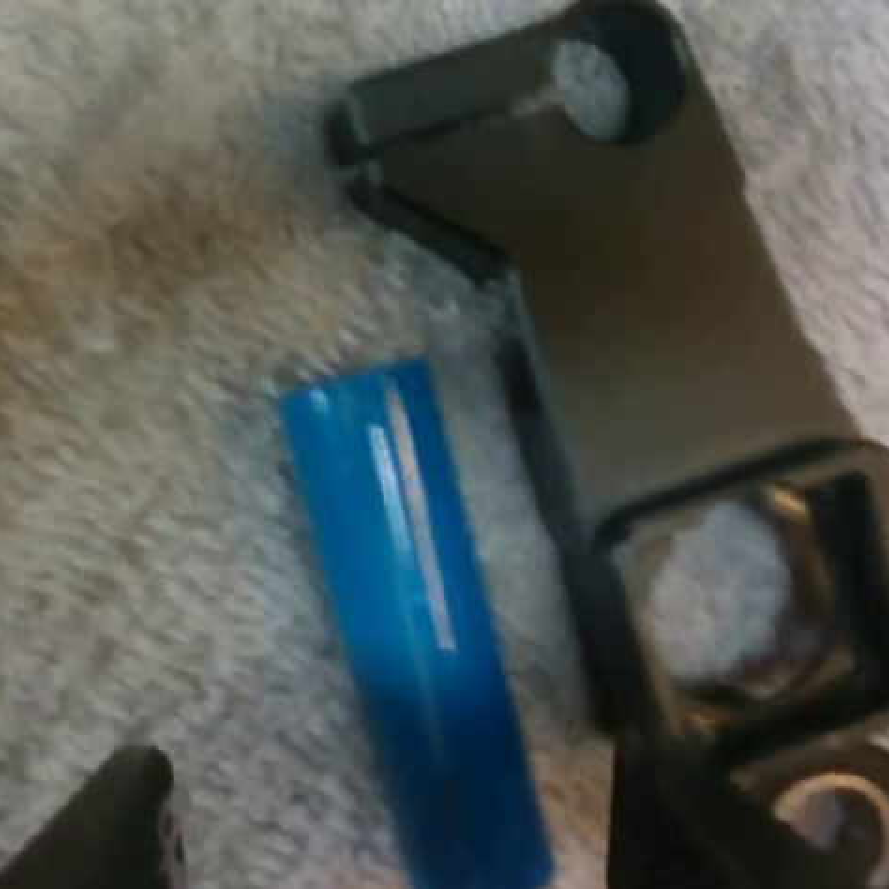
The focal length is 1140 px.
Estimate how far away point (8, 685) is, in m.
0.13
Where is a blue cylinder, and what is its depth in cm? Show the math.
Location: (368, 436)
Edge pixels: (349, 660), (492, 622)
Size in pixels = sqrt((492 - 349)^2 + (660 - 622)^2) = 148 px
Actual size ≈ 1.7 cm
Depth = focal length * actual size / size in pixels = 1140 * 1.7 / 148 = 13.1 cm
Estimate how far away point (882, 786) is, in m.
0.14
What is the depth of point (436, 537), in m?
0.12
